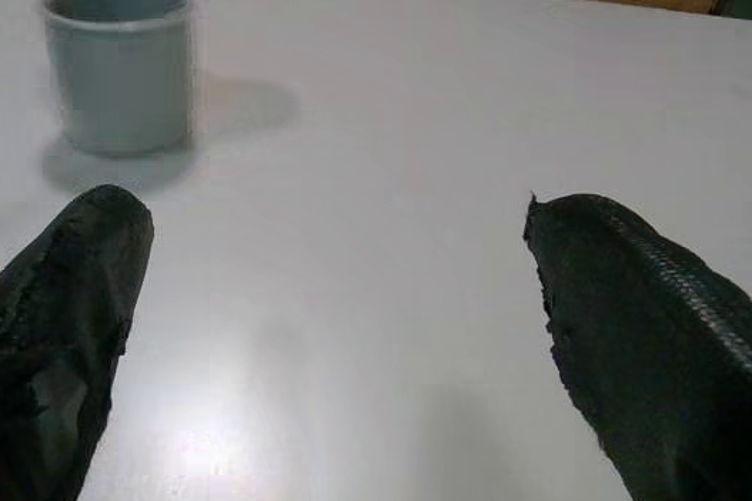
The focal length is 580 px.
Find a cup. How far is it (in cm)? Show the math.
Pixel: (120, 66)
Opposite edges: (54, 72), (193, 66)
Size in pixels = √((193 − 54)² + (72 − 66)²) = 139 px
Physical size ≈ 7.1 cm
Distance = focal length × physical size ÷ size in pixels = 580 × 7.1 ÷ 139 = 29.6 cm
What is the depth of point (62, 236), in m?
0.076
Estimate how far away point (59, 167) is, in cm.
30.4
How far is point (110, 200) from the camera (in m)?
0.091
